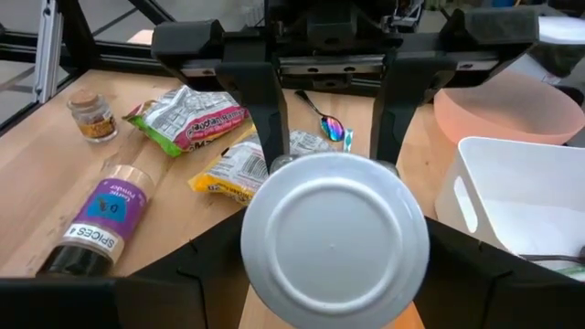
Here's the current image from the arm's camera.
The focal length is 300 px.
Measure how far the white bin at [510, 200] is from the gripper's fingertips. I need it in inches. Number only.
12.7
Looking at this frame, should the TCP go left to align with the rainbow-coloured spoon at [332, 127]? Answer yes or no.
No
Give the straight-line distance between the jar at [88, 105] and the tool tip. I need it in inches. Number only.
14.1
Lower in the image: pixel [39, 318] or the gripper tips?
Pixel [39, 318]
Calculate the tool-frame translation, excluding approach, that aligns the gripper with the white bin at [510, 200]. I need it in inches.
right 9.2, down 3.8
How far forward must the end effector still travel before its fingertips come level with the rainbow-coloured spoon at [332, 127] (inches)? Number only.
12.3
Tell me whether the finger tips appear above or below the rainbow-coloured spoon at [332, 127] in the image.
Below
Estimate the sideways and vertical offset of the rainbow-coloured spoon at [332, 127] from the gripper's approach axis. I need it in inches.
right 1.7, down 1.5
